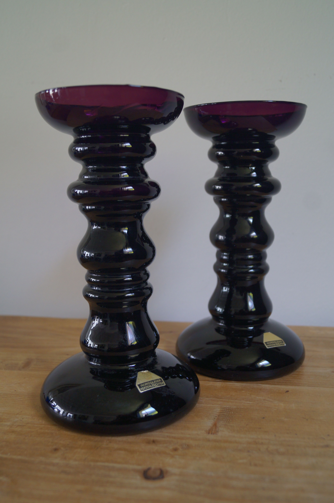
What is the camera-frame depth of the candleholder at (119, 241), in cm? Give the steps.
Edges: (112, 84), (121, 433)
Real size across the view ~ 26.0 cm
Apparent size = sqrt((121 - 112)**2 + (433 - 84)**2) = 349 px
Focal length ~ 500 px
Depth = focal length * real size / apparent size = 500 * 26.0 / 349 = 37.2 cm
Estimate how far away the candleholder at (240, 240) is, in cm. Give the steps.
Edges: (241, 101), (240, 379)
Real size across the view ~ 25.4 cm
Apparent size = sqrt((241 - 240)**2 + (379 - 101)**2) = 278 px
Depth = focal length * real size / apparent size = 500 * 25.4 / 278 = 45.7 cm
